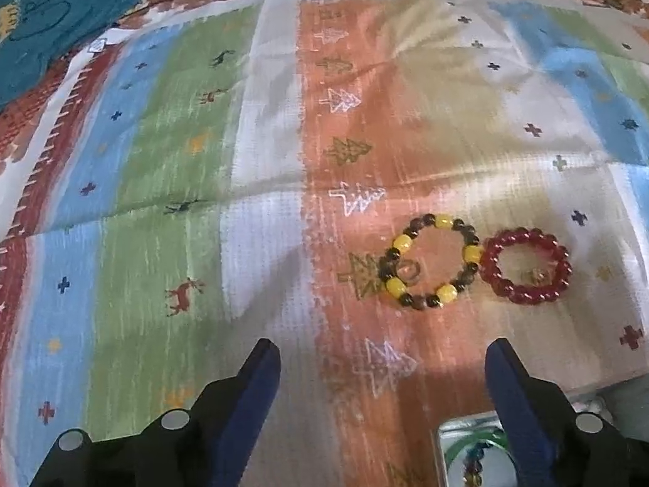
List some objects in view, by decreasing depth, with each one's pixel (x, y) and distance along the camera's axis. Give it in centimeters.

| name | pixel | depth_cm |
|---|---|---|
| red bead bracelet | [547, 244] | 29.2 |
| black and yellow bracelet | [472, 251] | 28.9 |

